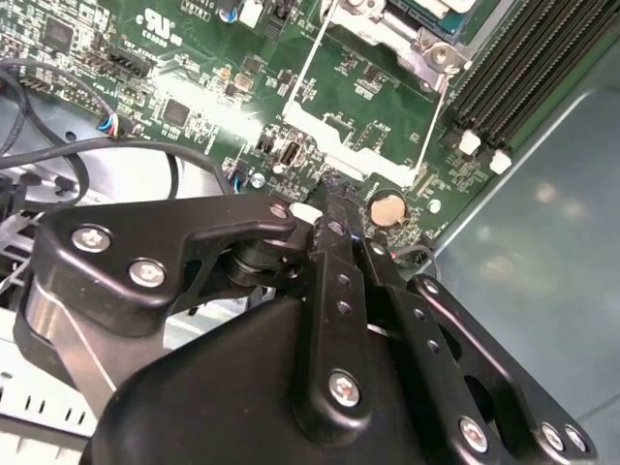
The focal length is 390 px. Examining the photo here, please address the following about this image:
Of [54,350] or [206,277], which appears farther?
[206,277]

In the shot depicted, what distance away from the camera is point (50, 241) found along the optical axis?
2.57 inches

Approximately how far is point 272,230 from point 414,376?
0.177 feet

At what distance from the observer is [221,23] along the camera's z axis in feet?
0.555

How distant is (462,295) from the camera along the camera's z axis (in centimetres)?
19.7

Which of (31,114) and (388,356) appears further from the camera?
(31,114)

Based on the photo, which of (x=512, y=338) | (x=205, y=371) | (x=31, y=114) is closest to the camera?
(x=205, y=371)

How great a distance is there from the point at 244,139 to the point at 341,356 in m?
0.151

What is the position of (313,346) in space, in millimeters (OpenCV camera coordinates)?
(1, 21, 70)

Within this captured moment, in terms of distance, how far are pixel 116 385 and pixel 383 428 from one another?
4.5cm

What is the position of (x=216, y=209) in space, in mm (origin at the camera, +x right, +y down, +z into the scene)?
(-24, -5, 100)

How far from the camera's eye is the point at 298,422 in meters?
0.061

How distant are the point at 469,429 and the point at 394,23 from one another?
157 millimetres

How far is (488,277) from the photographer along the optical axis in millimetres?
186

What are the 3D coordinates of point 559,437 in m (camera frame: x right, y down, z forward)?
(0.054, 0.045, 0.082)

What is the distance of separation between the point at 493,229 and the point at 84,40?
0.710ft

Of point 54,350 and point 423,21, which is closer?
point 54,350

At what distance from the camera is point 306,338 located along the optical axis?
0.242ft

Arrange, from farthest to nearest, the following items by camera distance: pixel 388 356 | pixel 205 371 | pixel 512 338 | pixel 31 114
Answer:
pixel 31 114 → pixel 512 338 → pixel 388 356 → pixel 205 371

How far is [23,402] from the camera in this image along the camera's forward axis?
0.183 m

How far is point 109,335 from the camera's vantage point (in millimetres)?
66

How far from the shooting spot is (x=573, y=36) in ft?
0.560

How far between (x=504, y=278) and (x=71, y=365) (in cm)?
17.3
